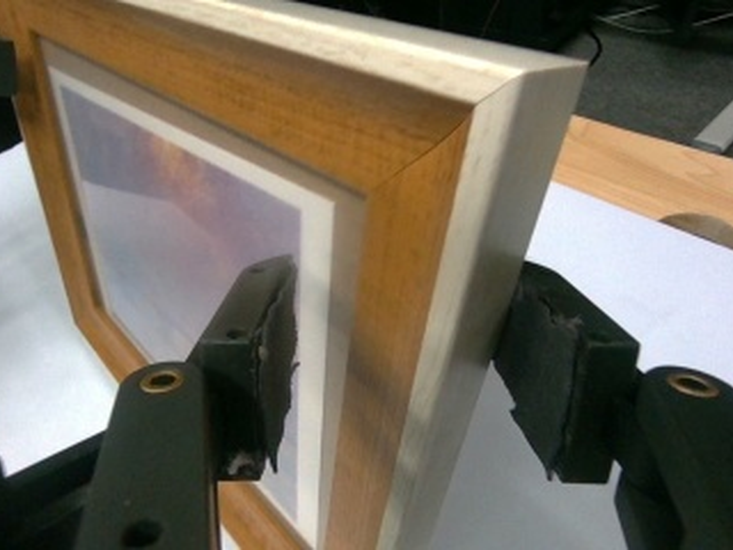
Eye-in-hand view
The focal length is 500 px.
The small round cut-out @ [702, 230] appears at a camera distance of 12.0 in.
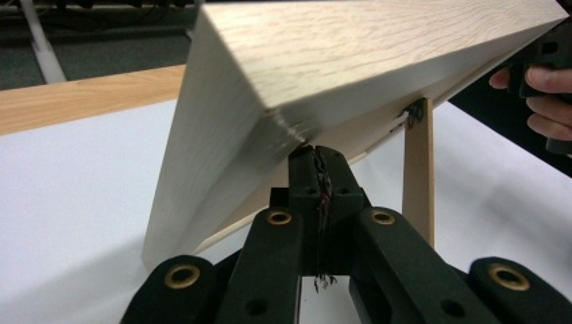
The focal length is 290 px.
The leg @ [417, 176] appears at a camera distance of 7.2 in.
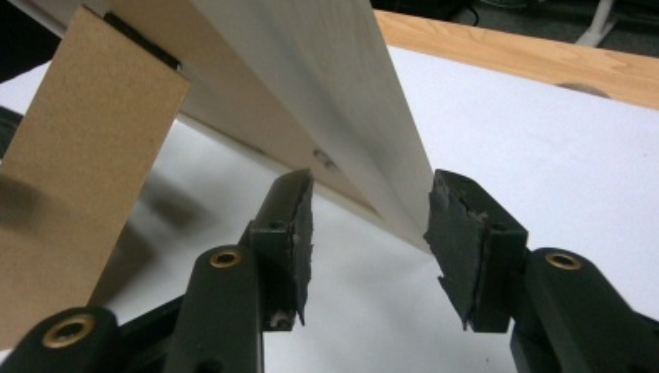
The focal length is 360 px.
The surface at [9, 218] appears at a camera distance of 6.0 in.
